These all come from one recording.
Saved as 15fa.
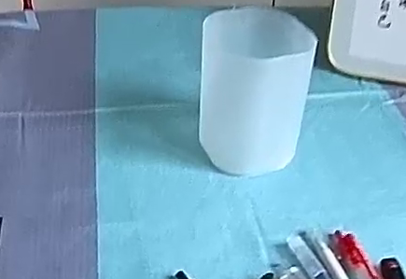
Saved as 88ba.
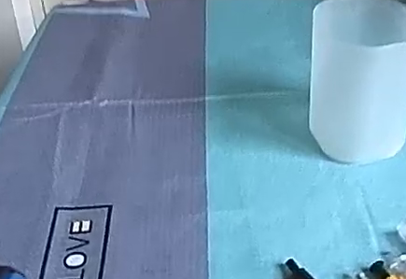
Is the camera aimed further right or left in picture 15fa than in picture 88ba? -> right
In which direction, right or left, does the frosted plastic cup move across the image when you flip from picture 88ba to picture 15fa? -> left
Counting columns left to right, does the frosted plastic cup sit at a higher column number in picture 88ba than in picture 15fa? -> yes
